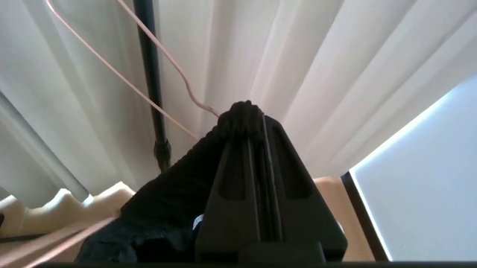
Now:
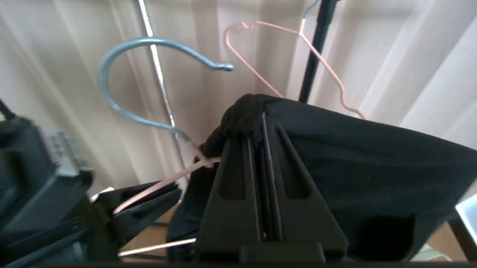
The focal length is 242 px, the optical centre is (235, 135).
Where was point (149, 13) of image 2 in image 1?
out of view
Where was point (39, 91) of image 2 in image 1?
out of view
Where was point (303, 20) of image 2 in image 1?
out of view
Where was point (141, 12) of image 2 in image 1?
out of view
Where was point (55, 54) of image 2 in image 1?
out of view
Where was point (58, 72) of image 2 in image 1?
out of view
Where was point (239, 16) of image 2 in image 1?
out of view
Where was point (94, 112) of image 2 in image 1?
out of view
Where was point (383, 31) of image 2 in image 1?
out of view
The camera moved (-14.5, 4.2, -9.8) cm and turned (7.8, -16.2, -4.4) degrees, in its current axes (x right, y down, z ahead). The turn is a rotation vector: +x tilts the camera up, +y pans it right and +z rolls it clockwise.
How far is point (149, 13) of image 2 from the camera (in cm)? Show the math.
In image 1: out of view, so can't triangulate
Estimated depth ≈ 62.4 cm
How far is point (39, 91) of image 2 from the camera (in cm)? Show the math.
In image 1: out of view, so can't triangulate
Estimated depth ≈ 85.0 cm
